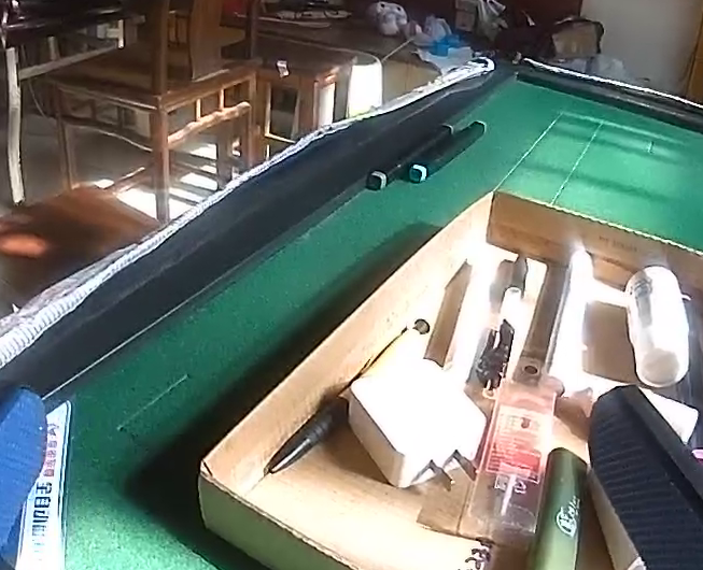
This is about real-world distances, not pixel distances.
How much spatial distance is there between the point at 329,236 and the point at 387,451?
8.15 inches

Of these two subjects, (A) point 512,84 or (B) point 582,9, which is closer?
(A) point 512,84

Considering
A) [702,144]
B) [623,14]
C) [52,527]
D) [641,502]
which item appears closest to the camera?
[641,502]

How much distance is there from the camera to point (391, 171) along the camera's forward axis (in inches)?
20.57

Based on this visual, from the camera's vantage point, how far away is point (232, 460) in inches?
9.87

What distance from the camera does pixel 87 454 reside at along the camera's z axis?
273 millimetres

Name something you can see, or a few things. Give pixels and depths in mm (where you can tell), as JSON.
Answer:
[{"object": "white tube", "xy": [655, 326], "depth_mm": 338}, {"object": "shallow cardboard tray", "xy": [327, 530]}, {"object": "green lighter", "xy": [550, 530], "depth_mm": 242}, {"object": "clear red case", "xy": [515, 444]}]

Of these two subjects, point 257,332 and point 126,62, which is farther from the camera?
point 126,62

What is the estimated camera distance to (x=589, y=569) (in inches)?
9.49

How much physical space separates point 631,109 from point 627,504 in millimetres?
786

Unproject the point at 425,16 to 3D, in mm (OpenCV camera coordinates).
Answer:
(332, -1149, 2677)

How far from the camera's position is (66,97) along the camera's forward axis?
1580 mm

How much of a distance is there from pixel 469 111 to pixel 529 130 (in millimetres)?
68

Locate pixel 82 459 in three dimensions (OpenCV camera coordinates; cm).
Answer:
(-11.7, 8.0, 26.9)

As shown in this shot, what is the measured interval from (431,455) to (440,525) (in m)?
0.030

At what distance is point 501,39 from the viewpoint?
2.444 meters

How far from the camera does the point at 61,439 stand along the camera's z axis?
278mm

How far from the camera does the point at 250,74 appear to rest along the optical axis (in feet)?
5.554
